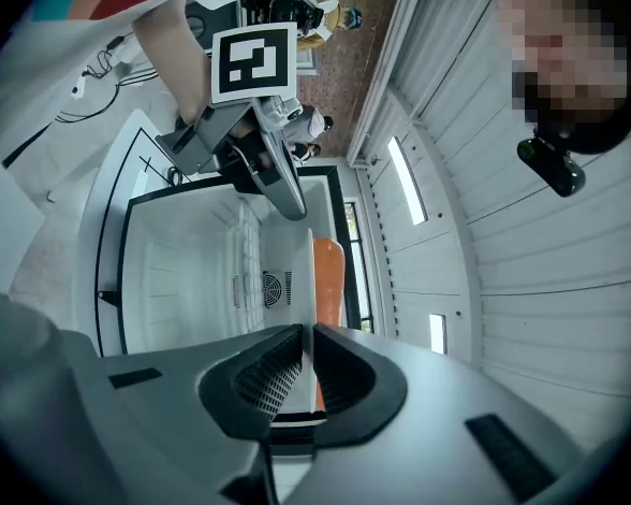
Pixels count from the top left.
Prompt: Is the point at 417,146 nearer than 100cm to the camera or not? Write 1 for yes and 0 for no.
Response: 0

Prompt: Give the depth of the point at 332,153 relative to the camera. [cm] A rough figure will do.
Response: approx. 363cm

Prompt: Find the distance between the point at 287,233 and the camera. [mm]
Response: approx. 439mm

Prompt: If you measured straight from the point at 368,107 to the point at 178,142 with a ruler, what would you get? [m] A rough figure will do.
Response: approx. 3.18m

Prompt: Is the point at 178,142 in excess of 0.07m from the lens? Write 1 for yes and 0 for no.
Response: 1

